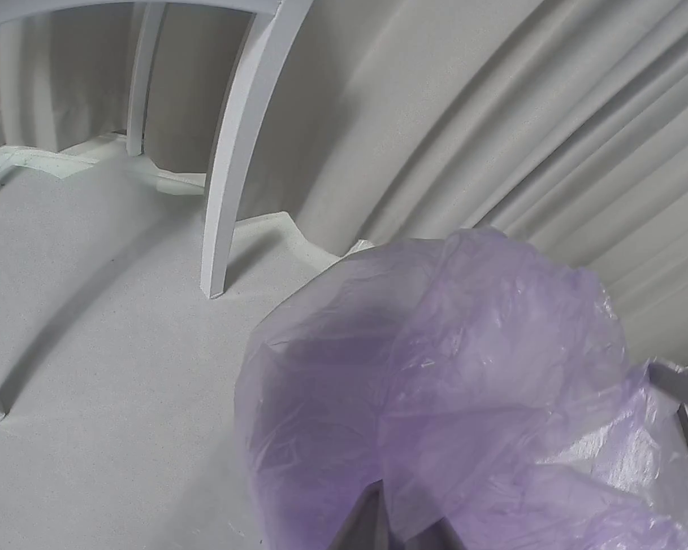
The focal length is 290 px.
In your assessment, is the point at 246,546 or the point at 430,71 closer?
the point at 246,546

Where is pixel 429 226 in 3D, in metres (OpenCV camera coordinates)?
(0.138, -0.083, 0.473)

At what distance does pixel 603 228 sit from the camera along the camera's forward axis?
53.3cm

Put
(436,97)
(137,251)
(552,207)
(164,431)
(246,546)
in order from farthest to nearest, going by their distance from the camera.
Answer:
(552,207) → (137,251) → (436,97) → (164,431) → (246,546)

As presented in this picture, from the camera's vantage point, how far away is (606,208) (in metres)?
0.510

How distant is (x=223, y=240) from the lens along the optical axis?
349mm

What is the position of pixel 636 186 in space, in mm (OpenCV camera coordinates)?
(619, -232, 450)

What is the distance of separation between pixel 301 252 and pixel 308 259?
0.82 inches

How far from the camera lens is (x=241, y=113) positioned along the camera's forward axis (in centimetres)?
23.5

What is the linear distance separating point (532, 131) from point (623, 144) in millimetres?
269

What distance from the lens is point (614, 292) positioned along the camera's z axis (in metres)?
0.615

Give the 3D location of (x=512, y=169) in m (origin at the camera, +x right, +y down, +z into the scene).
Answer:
(0.234, -0.162, 0.377)

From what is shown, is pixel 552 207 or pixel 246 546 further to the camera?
pixel 552 207

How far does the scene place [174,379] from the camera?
330mm

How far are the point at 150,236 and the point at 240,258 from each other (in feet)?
0.500

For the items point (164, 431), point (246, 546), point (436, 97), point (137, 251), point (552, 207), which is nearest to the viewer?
point (246, 546)

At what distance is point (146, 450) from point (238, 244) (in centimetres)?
34.6

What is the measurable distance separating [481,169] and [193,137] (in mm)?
461

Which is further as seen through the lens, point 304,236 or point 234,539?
point 304,236

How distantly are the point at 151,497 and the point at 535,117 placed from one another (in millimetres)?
639

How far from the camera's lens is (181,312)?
1.277 feet

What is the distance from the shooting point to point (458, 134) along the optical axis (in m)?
0.420

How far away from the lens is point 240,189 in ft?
0.995
